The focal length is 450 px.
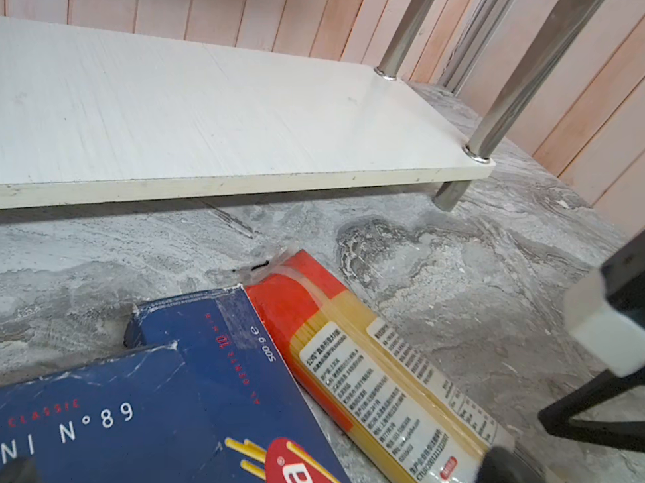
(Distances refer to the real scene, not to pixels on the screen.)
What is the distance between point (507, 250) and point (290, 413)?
14.39 inches

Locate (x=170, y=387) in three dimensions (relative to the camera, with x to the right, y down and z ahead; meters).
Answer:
(-0.063, 0.055, 0.176)

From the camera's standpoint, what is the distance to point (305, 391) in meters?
0.279

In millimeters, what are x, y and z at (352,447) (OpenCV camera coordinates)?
(15, 113, 272)

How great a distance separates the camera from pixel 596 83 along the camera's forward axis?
76.4 centimetres

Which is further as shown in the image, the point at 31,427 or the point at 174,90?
the point at 174,90

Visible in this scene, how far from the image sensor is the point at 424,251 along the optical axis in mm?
446

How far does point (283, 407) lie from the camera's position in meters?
0.223

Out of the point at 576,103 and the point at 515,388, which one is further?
the point at 576,103

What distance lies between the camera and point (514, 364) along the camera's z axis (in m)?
0.386

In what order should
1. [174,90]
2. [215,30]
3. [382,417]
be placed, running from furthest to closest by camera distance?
[215,30] → [174,90] → [382,417]

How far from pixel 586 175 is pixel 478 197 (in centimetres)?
31.3

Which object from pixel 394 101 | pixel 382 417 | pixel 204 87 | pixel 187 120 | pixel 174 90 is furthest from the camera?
pixel 394 101

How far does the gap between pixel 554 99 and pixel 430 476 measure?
73.1cm

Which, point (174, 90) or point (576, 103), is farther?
point (576, 103)

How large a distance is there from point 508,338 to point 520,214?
0.239 m

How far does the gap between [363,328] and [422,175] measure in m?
0.175

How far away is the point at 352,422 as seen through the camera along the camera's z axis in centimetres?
25.8

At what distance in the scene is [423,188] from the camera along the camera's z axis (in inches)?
21.24

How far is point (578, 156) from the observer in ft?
2.612

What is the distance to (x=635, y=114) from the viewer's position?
73.6 centimetres

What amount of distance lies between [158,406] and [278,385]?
7.4 centimetres

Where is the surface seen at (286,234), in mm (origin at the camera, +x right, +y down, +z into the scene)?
(-34, -5, 378)
